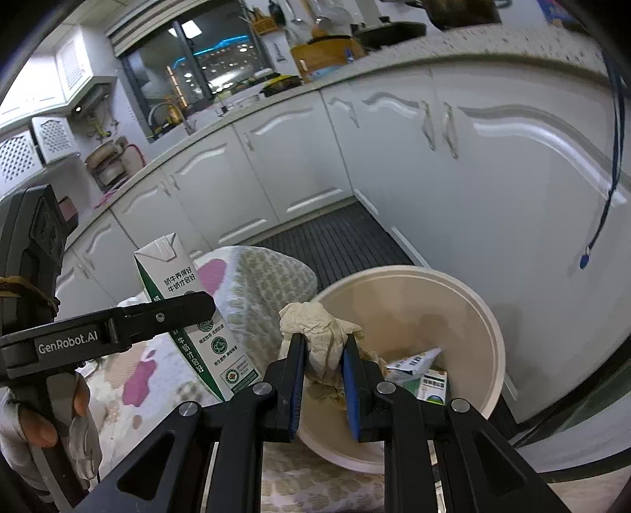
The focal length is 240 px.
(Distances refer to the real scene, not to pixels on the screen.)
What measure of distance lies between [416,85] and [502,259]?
367 millimetres

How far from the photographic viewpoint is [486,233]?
0.360 m

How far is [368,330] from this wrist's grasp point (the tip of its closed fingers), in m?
0.286

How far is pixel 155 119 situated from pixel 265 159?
1.110 metres

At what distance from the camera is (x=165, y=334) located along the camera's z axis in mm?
291

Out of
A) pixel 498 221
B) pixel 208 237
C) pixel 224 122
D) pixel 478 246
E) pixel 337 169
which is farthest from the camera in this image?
pixel 208 237

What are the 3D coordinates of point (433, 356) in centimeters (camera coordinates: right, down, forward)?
(19.1, 12.5, 35.7)

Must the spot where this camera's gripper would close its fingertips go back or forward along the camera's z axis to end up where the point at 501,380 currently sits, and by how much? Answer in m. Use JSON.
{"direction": "forward", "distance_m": 0.045}

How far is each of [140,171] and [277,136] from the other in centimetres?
77.9

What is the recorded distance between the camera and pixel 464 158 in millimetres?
329

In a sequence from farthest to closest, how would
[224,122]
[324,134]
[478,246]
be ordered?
[324,134], [224,122], [478,246]

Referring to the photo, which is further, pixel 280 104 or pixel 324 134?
pixel 324 134

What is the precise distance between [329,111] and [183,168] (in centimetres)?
79.5

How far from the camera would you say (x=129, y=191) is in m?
1.015

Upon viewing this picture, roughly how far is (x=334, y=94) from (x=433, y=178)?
2.153 feet

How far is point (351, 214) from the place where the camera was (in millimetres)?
1297

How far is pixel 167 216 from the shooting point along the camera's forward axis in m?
1.186

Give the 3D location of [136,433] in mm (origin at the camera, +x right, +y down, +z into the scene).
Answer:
(-213, 180, 183)

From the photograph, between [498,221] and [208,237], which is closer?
[498,221]

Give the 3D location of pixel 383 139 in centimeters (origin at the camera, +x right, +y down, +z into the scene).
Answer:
(19.5, -42.2, 62.0)

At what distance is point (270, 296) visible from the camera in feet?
1.474

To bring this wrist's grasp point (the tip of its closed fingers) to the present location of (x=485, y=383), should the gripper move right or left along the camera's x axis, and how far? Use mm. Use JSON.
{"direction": "right", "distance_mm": 183}

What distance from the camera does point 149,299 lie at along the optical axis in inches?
5.00

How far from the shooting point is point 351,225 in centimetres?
122.6

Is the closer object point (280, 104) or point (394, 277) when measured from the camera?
point (394, 277)

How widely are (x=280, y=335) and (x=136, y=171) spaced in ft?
6.274

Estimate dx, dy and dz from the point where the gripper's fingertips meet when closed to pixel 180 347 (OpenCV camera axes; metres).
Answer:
(-0.087, 0.005, 0.003)
